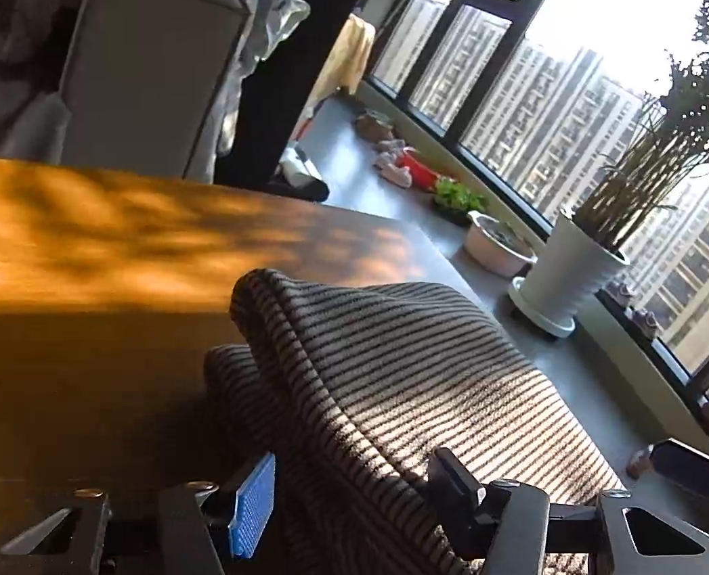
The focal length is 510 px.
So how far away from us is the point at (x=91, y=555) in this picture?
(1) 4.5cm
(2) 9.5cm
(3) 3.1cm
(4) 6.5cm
4
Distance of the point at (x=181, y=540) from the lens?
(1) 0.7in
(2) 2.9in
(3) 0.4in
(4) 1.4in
2
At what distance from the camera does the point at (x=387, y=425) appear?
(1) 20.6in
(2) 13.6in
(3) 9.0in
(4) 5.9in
4
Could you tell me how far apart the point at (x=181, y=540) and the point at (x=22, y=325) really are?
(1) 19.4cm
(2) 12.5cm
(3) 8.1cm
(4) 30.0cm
1
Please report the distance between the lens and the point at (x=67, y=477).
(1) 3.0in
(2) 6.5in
2
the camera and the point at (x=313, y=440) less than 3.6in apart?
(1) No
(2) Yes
1
